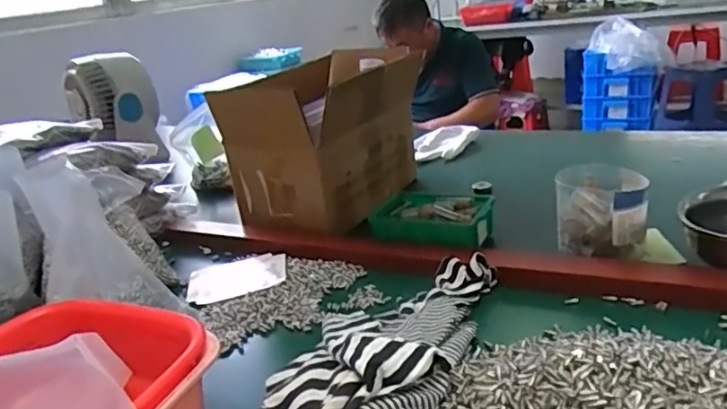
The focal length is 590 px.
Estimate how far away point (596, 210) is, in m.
0.66
